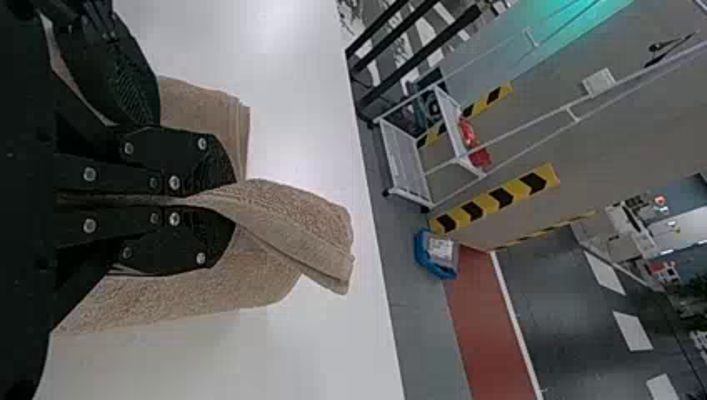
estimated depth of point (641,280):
30 ft
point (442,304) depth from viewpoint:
7 ft
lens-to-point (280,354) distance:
1 ft
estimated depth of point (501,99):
7 ft
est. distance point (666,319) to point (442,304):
34 ft
